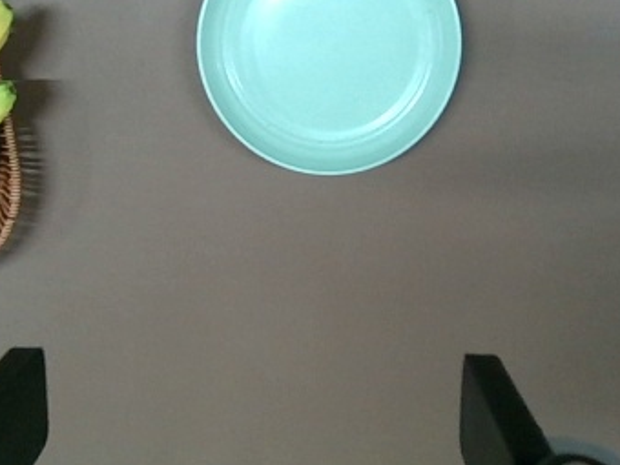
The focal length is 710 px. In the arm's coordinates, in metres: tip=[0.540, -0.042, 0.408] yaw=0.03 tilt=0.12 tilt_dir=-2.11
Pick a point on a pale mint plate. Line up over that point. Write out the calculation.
Pale mint plate: at (327, 30)
Spot straight below the gripper: (317, 111)
Error right in the picture ≈ 0.008 m
Error up in the picture ≈ 0.065 m
Picture right, in the arm's axes = (cos(yaw), sin(yaw)) = (cos(0.03), sin(0.03)) = (1.000, 0.030)
Picture up, in the arm's axes = (-sin(yaw), cos(yaw)) = (-0.030, 1.000)
Move = error right × picture right + error up × picture up = 0.008 × (1.000, 0.030) + 0.065 × (-0.030, 1.000) = (0.006, 0.065) m
Target = tip + move = (0.540, -0.042) + (0.006, 0.065) = (0.546, 0.023) m
Distance to move = √(0.006² + 0.065²) = 0.065 m
Lined up already (within 0.02 m)? 0.065 ≥ 0.02, so no
